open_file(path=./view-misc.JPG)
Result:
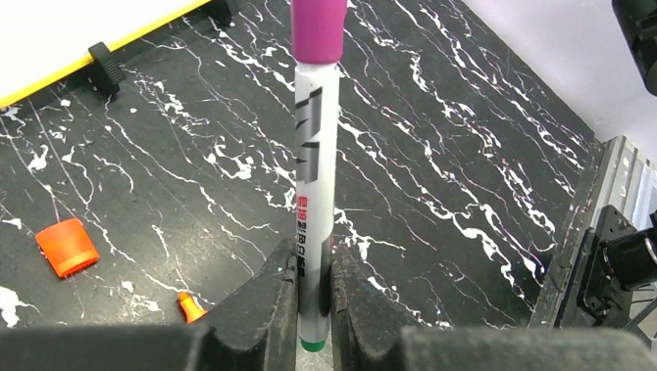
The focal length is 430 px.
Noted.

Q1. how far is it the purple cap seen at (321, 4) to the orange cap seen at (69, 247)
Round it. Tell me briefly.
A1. Somewhere around 0.26 m.

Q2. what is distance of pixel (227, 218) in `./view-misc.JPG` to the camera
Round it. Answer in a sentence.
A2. That's 0.34 m.

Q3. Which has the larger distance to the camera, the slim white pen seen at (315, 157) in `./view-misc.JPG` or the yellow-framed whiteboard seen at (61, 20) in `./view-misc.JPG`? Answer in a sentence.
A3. The yellow-framed whiteboard is the farther one.

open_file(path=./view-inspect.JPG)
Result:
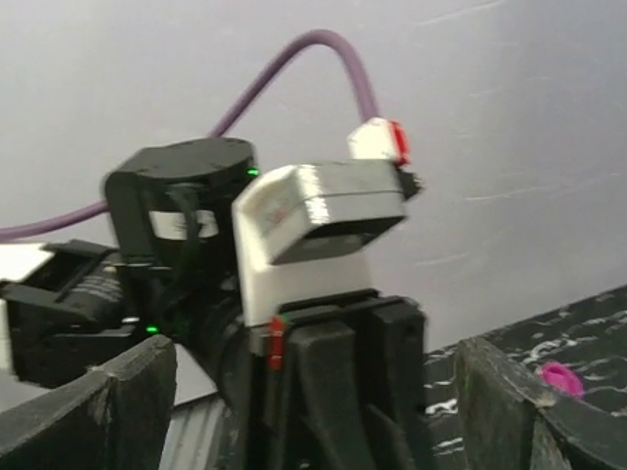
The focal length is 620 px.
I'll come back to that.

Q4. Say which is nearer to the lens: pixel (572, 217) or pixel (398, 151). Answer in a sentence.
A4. It's pixel (398, 151).

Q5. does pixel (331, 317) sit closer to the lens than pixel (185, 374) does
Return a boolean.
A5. True

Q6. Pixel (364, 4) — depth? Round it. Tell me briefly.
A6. Around 0.59 m.

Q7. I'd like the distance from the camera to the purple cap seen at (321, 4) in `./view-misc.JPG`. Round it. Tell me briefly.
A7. Maybe 0.08 m.

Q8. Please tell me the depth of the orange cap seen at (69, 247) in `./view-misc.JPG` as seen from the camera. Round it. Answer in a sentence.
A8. The orange cap seen at (69, 247) in `./view-misc.JPG` sits about 0.27 m away.

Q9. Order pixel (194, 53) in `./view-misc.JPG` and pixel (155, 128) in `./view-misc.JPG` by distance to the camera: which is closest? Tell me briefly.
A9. Looks like pixel (155, 128) in `./view-misc.JPG`.

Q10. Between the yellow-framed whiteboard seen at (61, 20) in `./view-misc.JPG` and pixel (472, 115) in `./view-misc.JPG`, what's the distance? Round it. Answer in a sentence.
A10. That's roughly 0.47 m.

